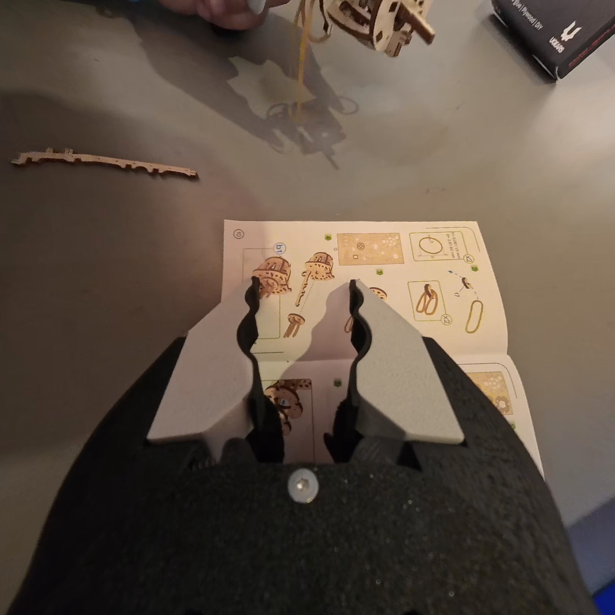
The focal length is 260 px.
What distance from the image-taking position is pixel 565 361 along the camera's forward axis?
0.15 meters

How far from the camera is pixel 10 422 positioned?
13.0cm

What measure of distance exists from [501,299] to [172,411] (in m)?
0.18

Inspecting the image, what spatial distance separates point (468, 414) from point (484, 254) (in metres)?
0.14

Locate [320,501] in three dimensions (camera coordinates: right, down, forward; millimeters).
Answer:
(2, 36, 48)

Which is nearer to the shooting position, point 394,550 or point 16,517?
point 394,550

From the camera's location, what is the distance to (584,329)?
0.16 metres

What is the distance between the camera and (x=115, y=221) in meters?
0.16

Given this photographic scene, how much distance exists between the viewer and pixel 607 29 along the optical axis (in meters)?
0.18

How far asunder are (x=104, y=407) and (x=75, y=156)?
0.16 metres

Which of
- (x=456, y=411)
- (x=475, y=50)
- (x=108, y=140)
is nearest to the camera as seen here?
(x=456, y=411)

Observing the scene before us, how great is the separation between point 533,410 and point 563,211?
5.44 inches

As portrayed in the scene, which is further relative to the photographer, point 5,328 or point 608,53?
point 608,53

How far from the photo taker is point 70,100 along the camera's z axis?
18.6cm

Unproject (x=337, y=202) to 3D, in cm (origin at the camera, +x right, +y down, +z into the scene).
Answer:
(2.0, -7.0, 17.3)

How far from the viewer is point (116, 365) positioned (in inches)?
5.50

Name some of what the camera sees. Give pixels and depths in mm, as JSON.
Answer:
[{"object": "loose wooden strip", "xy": [103, 161], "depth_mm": 170}, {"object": "instruction sheet", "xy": [432, 292], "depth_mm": 159}]

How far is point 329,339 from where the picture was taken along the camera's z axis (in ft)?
0.49
